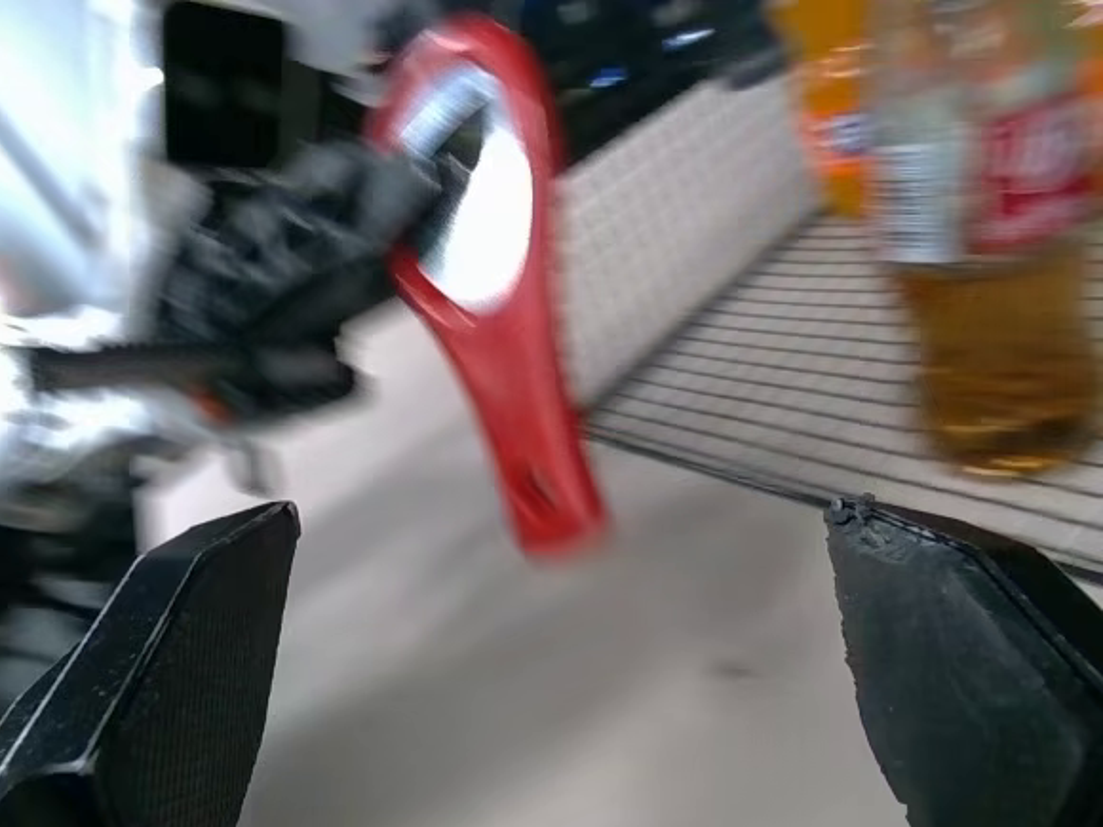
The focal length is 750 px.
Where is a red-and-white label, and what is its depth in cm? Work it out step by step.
Pixel: (1037, 147)
Edges: (1029, 107), (1029, 244)
Size in pixels = 244 - 107 = 137 px
Physical size ≈ 3.2 cm
Depth = focal length * physical size / size in pixels = 750 * 3.2 / 137 = 17.5 cm
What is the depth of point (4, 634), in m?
0.29
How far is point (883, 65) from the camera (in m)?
0.19
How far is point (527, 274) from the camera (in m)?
0.13
